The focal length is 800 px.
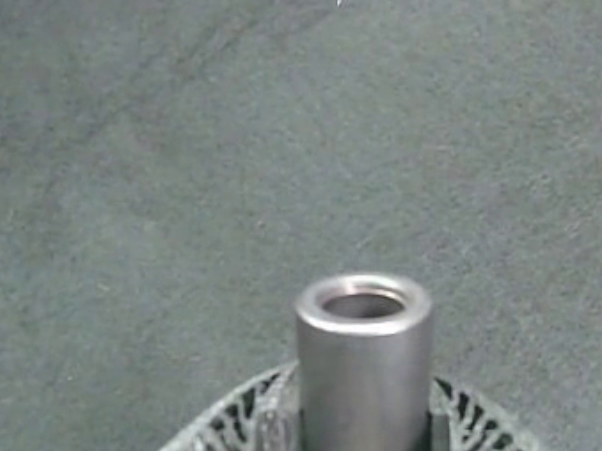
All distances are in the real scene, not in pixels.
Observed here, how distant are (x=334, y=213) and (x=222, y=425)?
116 millimetres

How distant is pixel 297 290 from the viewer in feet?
0.714

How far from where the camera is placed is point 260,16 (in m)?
0.249

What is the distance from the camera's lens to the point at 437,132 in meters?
0.232

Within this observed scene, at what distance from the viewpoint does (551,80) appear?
23.6cm

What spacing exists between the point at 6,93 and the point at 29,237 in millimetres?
46

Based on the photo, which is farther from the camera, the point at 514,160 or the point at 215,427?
the point at 514,160

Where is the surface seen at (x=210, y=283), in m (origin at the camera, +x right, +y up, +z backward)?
(-0.024, -0.016, -0.219)

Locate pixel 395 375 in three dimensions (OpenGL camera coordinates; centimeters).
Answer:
(1.3, -2.1, -11.3)

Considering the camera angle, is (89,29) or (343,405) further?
(89,29)

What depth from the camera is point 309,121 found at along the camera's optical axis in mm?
236

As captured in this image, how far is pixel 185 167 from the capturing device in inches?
9.14

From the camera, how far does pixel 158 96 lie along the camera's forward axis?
0.241 meters

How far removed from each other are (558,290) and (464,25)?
0.284 ft

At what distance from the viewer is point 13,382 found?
8.39 inches

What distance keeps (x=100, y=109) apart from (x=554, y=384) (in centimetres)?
14.8

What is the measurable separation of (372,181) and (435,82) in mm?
37

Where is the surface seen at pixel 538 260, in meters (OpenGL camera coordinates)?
(0.065, -0.009, -0.216)

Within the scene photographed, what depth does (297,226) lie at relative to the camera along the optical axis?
224mm

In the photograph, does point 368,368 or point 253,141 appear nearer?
point 368,368

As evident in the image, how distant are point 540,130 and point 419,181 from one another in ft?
0.129
